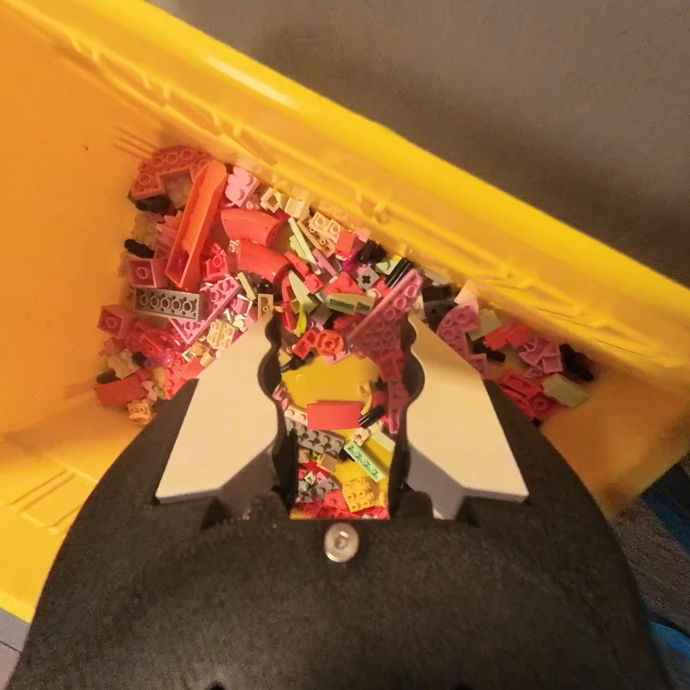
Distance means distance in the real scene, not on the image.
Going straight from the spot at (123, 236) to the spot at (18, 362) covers 8.6 cm.
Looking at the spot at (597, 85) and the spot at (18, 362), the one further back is the spot at (18, 362).
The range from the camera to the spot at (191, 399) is 8.4 cm.
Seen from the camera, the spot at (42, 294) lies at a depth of 14.7 cm.
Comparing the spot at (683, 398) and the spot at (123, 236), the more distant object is the spot at (123, 236).
